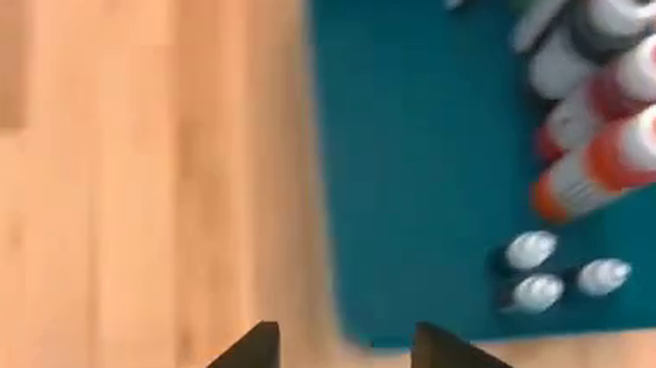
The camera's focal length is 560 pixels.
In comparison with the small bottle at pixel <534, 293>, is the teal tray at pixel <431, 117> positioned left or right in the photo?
Left
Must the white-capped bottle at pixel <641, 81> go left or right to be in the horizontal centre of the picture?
Left
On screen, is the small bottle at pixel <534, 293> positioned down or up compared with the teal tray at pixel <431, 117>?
Down
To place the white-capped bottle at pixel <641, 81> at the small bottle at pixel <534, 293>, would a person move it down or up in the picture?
Down
